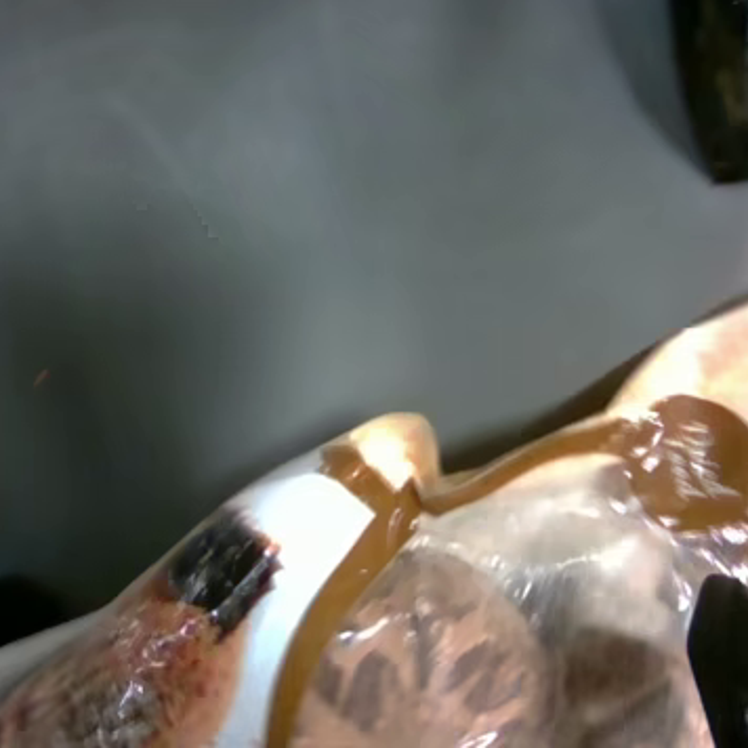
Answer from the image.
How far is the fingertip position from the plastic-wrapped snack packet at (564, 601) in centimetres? 3.2 cm
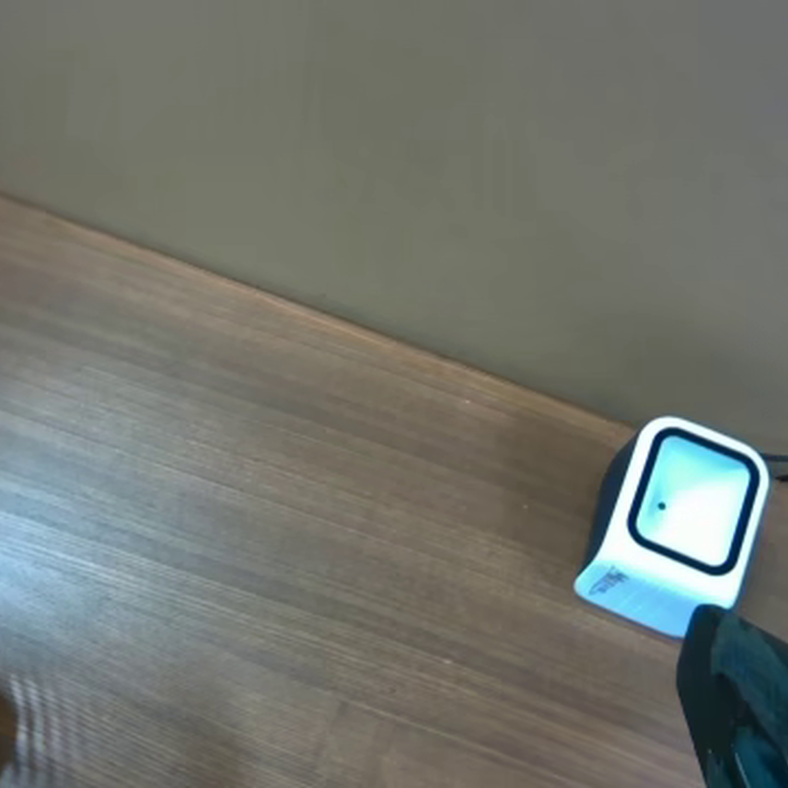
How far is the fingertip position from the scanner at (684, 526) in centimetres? 43.1 cm
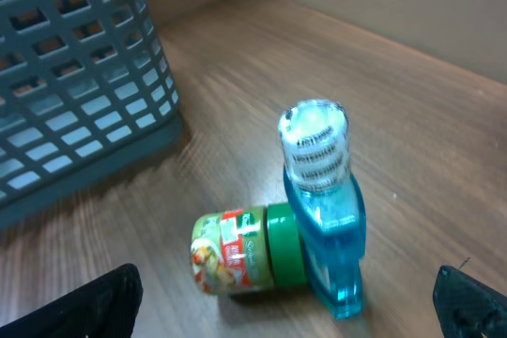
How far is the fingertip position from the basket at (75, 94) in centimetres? 32.2 cm
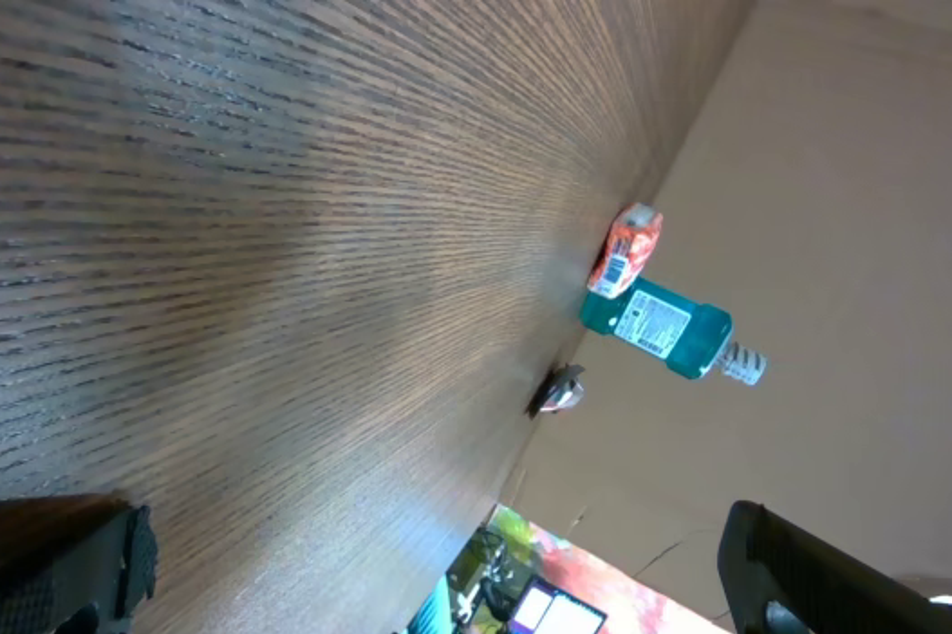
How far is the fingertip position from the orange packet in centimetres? 41.0 cm
